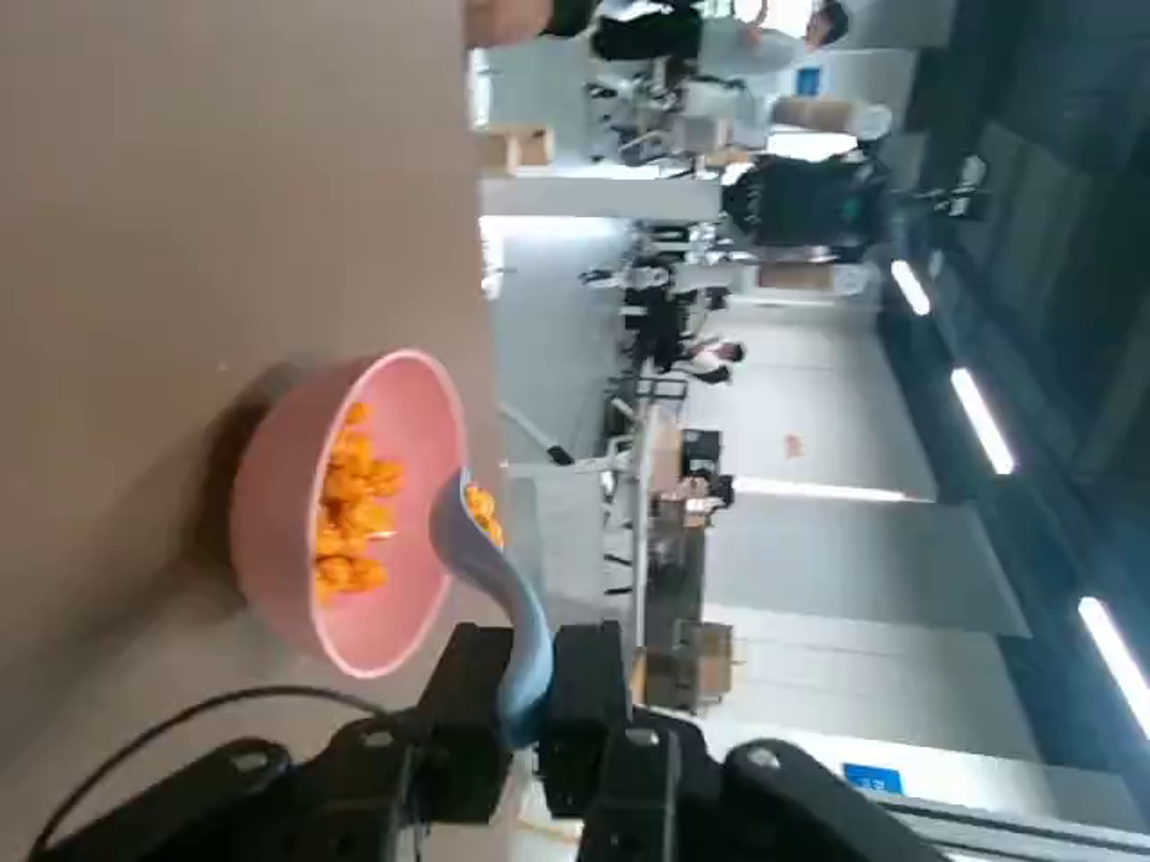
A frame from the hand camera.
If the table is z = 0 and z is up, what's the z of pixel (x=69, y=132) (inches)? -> Approximately 0.0 inches
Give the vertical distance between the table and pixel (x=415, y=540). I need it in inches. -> Approximately 1.6 inches
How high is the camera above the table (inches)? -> Approximately 7.0 inches
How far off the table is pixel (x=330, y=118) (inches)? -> Approximately 0.0 inches
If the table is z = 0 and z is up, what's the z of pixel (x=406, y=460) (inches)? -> Approximately 1.3 inches
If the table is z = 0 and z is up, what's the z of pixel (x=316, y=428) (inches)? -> Approximately 1.9 inches
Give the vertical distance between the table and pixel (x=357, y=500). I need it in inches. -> Approximately 1.0 inches
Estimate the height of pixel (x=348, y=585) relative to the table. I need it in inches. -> Approximately 1.0 inches
